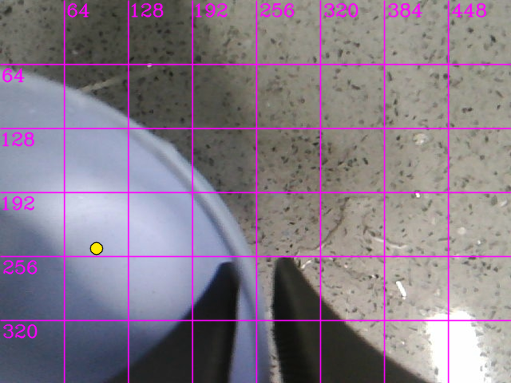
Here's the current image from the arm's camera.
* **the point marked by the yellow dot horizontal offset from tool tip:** left: 6.8 centimeters
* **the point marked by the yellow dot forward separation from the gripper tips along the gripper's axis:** 4.7 centimeters
